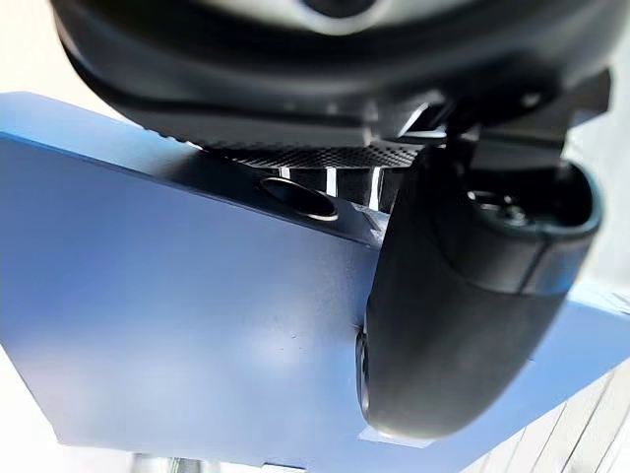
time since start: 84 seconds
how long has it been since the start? it's been 84 seconds since the start.
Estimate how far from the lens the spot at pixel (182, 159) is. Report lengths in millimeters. The depth is 91 millimeters.
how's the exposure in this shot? it's very bright, with the background pretty much washed out to white.
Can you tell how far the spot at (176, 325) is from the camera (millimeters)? The spot at (176, 325) sits about 113 millimeters away.
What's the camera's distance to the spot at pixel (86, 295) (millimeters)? The camera is 104 millimeters from the spot at pixel (86, 295).
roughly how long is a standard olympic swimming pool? 50 metres
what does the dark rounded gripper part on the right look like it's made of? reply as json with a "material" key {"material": "plastic"}
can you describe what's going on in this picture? a black gripper is seen up close, reaching down over a big flat-sided blue object with a dark oval opening near its upper edge. the background is mostly bright white, with some pale lined boards at the lower right.
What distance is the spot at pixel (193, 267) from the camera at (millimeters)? 95 millimeters or so.
